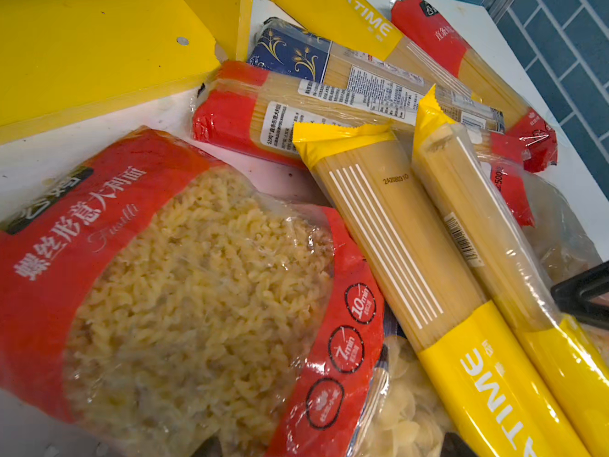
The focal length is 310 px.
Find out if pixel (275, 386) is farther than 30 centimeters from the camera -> no
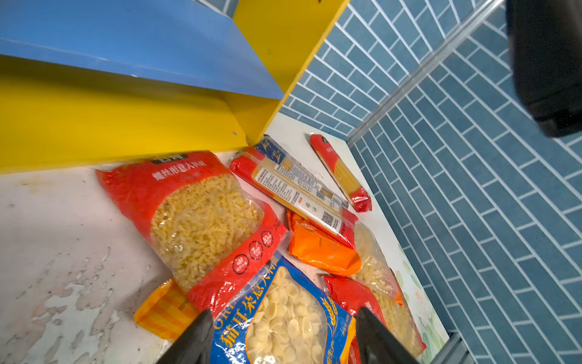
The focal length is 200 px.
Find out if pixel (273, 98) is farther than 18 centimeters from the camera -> yes
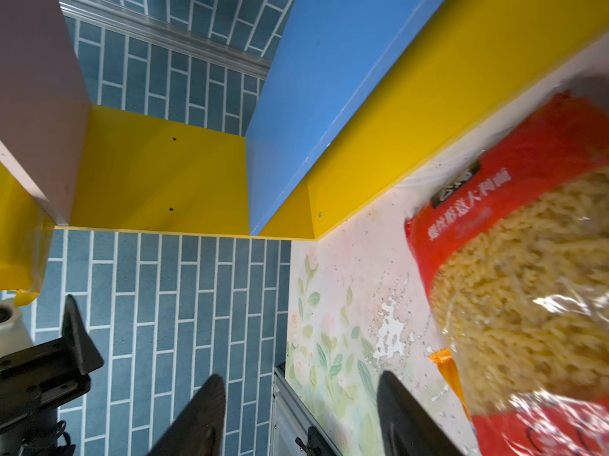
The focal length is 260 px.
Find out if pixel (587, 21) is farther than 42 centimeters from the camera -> no
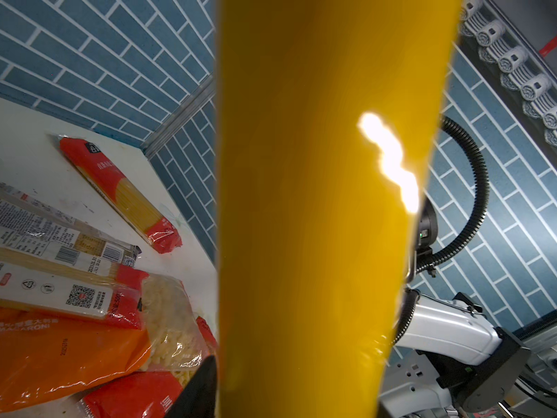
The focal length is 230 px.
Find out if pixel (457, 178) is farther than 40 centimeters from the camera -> yes
